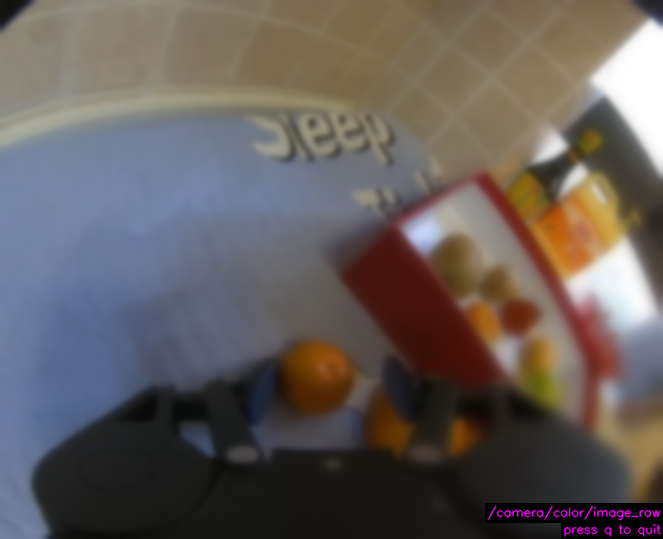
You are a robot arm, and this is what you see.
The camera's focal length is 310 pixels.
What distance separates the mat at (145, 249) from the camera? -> 149 mm
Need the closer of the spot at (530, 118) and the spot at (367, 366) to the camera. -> The spot at (367, 366)
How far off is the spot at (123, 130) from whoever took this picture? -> 167 mm
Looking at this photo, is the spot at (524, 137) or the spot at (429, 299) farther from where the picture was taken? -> The spot at (524, 137)
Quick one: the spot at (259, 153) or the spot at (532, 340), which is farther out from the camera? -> The spot at (532, 340)
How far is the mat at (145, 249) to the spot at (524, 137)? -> 380 mm
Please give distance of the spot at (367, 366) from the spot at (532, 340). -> 223 mm
